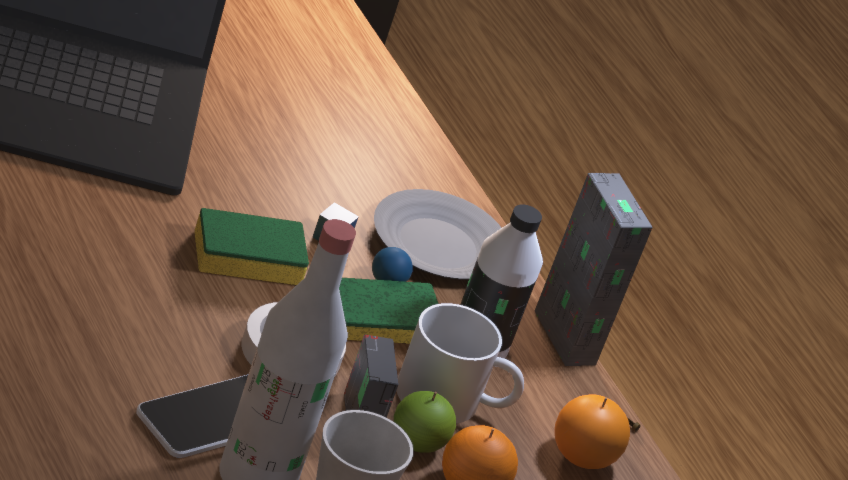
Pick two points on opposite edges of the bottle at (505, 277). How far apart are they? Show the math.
Actual span ~ 6.3 cm
Edges: (474, 266), (532, 288)
Span in pixels = sqrt((532 - 474)**2 + (288 - 266)**2) = 62 px
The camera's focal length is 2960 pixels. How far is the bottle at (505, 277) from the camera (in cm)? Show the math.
Distance = focal length * actual span / span in pixels = 2960 * 6.3 / 62 = 300.8 cm
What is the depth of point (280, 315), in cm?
268.3
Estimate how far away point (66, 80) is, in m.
3.214
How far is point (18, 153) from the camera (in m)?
3.102
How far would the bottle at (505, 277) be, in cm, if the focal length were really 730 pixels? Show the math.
Distance = focal length * actual span / span in pixels = 730 * 6.3 / 62 = 74.2 cm
